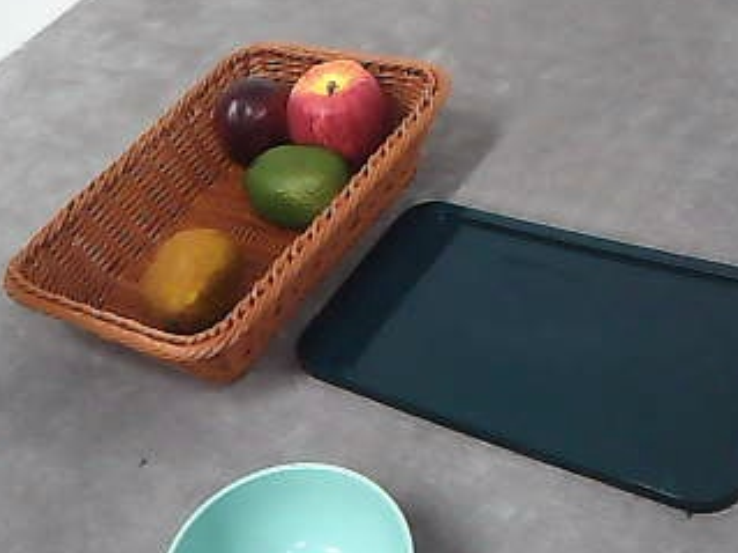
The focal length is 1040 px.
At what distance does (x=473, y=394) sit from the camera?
0.586 meters

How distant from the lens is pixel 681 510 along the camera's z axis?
512mm

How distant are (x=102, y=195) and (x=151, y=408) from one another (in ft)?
0.536

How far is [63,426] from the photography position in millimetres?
634

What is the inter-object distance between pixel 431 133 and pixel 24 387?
0.343 metres

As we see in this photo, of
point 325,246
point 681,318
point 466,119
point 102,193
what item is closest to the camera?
point 681,318

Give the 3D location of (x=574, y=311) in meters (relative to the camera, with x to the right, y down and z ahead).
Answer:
(0.119, 0.021, 0.617)

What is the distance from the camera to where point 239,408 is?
0.618 m

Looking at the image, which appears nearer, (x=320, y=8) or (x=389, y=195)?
(x=389, y=195)

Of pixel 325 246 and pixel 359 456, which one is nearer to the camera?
pixel 359 456

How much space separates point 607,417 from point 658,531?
71 mm

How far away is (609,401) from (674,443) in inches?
1.66

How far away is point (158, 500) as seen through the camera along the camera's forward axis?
1.898 feet

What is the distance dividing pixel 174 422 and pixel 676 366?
0.288 meters

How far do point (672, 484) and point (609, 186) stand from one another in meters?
0.239

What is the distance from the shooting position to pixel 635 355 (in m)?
0.584

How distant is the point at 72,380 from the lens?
2.177 ft

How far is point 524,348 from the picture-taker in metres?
0.604

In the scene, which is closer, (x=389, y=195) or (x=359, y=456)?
(x=359, y=456)

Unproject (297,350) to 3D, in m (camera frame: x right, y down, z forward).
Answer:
(-0.044, 0.046, 0.642)

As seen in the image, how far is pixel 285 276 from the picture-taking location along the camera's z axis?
60.9cm

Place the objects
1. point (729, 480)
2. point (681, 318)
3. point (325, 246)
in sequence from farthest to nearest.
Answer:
point (325, 246)
point (681, 318)
point (729, 480)

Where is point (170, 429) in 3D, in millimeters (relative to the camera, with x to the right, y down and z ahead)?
(-120, 92, 616)
